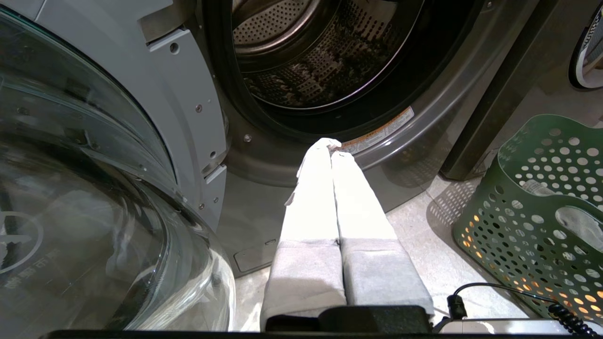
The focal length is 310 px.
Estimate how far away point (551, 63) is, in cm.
64.4
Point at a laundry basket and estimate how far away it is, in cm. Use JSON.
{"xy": [514, 230], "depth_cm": 64.1}
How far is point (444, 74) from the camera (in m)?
0.59
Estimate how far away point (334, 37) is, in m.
0.87
